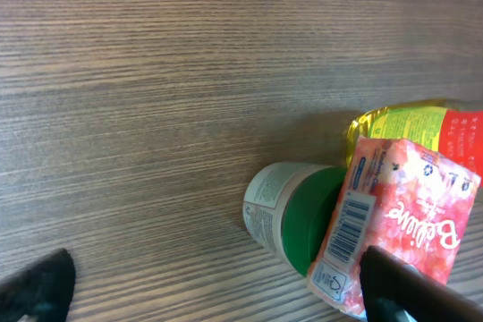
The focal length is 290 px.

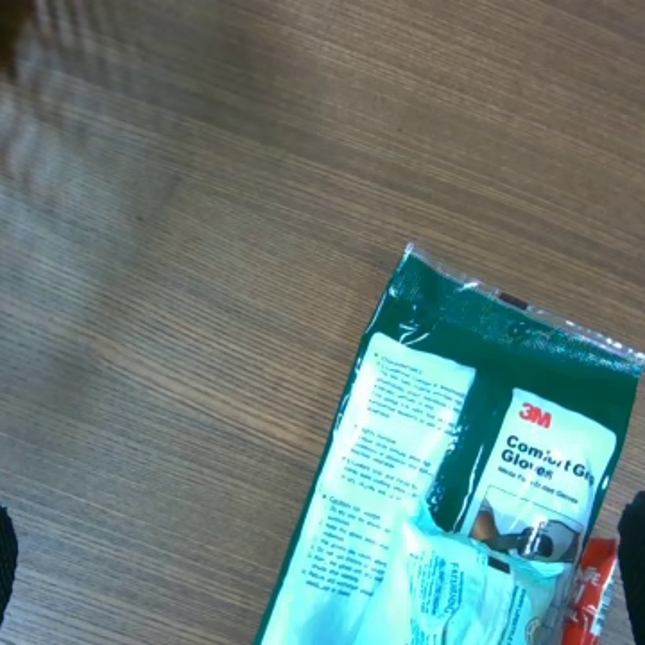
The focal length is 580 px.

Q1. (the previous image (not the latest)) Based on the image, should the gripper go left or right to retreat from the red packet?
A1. Left

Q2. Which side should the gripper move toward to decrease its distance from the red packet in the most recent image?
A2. Right

